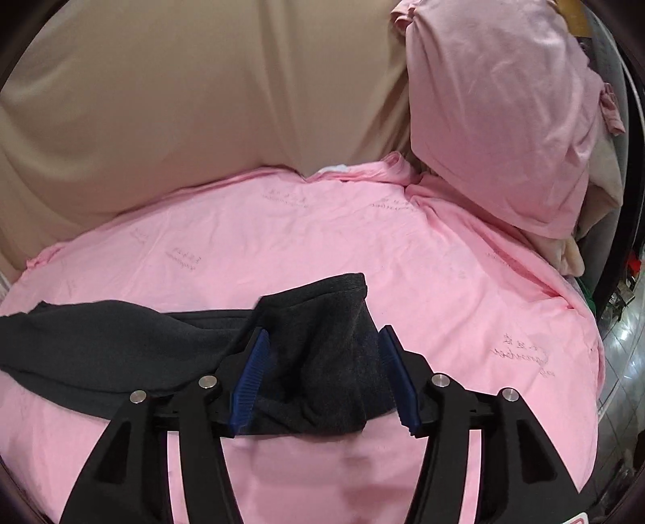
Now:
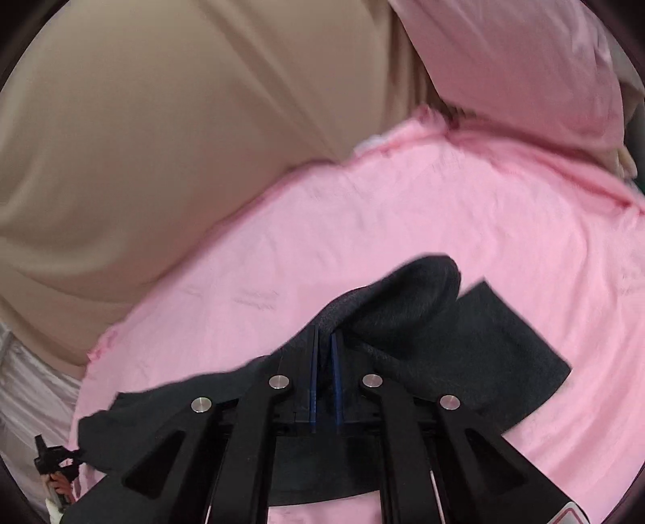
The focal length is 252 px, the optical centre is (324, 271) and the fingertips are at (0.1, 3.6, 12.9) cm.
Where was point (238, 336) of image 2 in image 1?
[157, 281]
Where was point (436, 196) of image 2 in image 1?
[361, 227]
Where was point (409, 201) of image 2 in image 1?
[338, 224]
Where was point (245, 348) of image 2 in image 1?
[157, 292]
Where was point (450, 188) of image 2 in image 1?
[377, 225]
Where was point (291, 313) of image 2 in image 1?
[203, 278]
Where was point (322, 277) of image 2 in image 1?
[238, 259]
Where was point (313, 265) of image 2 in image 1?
[237, 248]
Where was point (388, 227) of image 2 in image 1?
[309, 239]
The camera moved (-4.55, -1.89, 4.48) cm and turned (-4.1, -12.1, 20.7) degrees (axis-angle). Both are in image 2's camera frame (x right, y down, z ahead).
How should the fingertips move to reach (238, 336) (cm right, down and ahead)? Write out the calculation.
Match in image 1: (157, 281)
Lens distortion: too large to triangulate
Depth: about 30.3 cm
Right of the camera: about -11.0 cm
Down from the camera: about 8.4 cm
Offset = (right, down, depth) - fingertips = (-11.0, 8.4, 30.3) - (0.1, 3.6, 12.9) = (-11.1, 4.8, 17.4) cm
Is that point where the fingertips would close? no
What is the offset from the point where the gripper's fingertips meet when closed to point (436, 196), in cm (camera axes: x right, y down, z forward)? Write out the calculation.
Match in image 1: (361, 227)
Lens distortion: too large to triangulate
Depth: about 27.8 cm
Right of the camera: about 13.8 cm
Down from the camera: about -9.1 cm
Offset = (right, down, depth) - fingertips = (13.8, -9.1, 27.8) - (0.1, 3.6, 12.9) = (13.7, -12.7, 14.9) cm
Is that point where the fingertips would close? no
